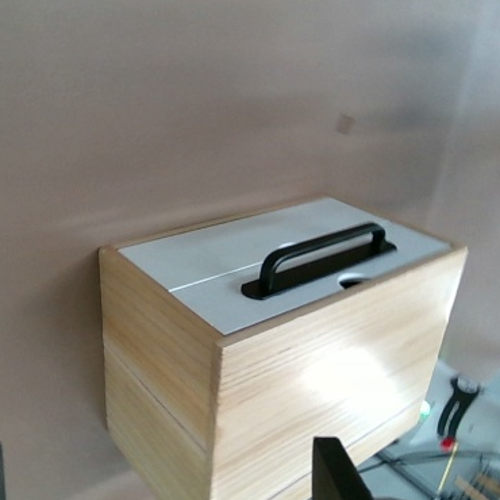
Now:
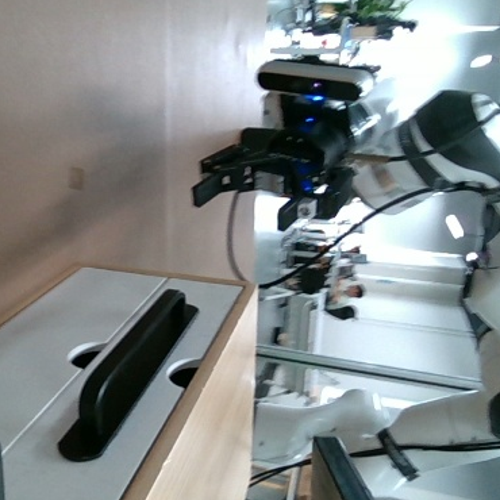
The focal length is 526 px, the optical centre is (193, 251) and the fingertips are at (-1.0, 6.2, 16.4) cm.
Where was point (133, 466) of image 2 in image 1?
[277, 311]
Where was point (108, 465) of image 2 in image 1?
[264, 305]
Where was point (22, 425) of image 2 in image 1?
[228, 269]
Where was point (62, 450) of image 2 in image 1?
[243, 289]
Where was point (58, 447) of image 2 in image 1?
[241, 287]
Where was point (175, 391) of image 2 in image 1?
[337, 288]
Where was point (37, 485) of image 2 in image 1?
[219, 298]
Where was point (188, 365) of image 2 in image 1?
[358, 279]
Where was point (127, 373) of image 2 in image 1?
[310, 267]
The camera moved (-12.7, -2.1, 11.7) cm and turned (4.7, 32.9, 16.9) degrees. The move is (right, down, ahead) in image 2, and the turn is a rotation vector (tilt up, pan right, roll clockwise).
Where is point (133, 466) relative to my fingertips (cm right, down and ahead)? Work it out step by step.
Match in image 1: (277, 311)
Lens distortion: small
With the camera's turn undone = (277, 311) rotated by (-4.7, -32.9, -16.9) degrees = (-12, 380)
Parallax in x = -12 - 133 = -145 px
Pixels from centre = -12 - 193 = -205 px
Depth = (focal length × move right - pixels from centre × move ahead) / parallax = (526 × (-12.7) - (-205) × 11.7) / (-145) = (-6680.2 - (-2398.5)) / (-145) = -4281.7 / (-145) = 29.5 cm
Right of the camera = (x - centre x) × depth / focal length = (133 - 193) × 29.5 / 526 = -3.4 cm
Down from the camera = (y - centre y) × depth / focal length = (466 - 251) × 29.5 / 526 = 12.1 cm
Offset = (right, down, depth) - fingertips = (-3.4, 12.1, 29.5) - (-1.0, 6.2, 16.4) = (-2.4, 5.9, 13.1) cm
Between the fingers? no
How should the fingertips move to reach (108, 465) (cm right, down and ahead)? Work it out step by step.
Match in image 1: (264, 305)
Lens distortion: small
With the camera's turn undone = (264, 305) rotated by (-4.7, -32.9, -16.9) degrees = (-29, 379)
Parallax in x = -29 - 108 = -137 px
Pixels from centre = -29 - 193 = -222 px
Depth = (focal length × move right - pixels from centre × move ahead) / parallax = (526 × (-12.7) - (-222) × 11.7) / (-137) = (-6680.2 - (-2597.4)) / (-137) = -4082.8 / (-137) = 29.8 cm
Right of the camera = (x - centre x) × depth / focal length = (108 - 193) × 29.8 / 526 = -4.8 cm
Down from the camera = (y - centre y) × depth / focal length = (465 - 251) × 29.8 / 526 = 12.1 cm
Offset = (right, down, depth) - fingertips = (-4.8, 12.1, 29.8) - (-1.0, 6.2, 16.4) = (-3.8, 5.9, 13.4) cm
Between the fingers? no
